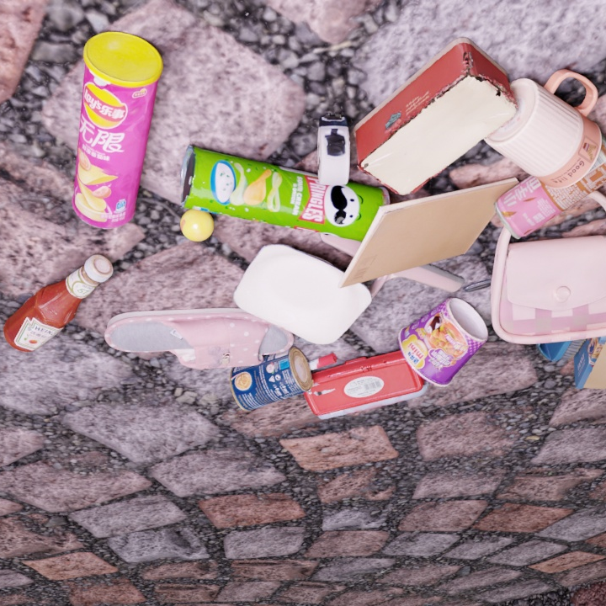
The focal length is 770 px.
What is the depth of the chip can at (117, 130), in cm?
79.2
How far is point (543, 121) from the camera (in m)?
0.791
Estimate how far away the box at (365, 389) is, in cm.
130.1
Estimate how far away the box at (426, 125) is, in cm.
81.8
